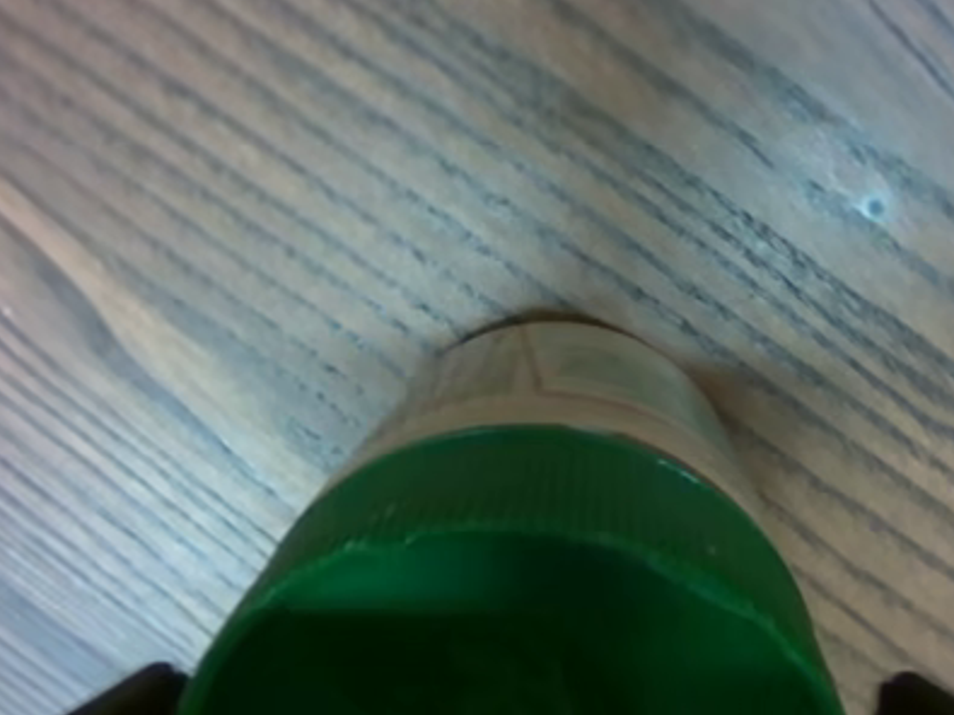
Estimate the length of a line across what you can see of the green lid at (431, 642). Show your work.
Real size ≈ 5.4 cm
Edges: (215, 644), (809, 640)
Size in pixels = √((809 − 215)² + (644 − 640)²) = 594 px
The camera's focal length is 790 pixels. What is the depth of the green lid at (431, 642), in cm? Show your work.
Distance from the camera = focal length × real size / size in pixels = 790 × 5.4 / 594 = 7.2 cm
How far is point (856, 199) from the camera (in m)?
0.132
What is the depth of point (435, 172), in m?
0.134
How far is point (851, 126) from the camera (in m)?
0.128
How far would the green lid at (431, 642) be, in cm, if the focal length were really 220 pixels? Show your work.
Distance from the camera = focal length × real size / size in pixels = 220 × 5.4 / 594 = 2.0 cm
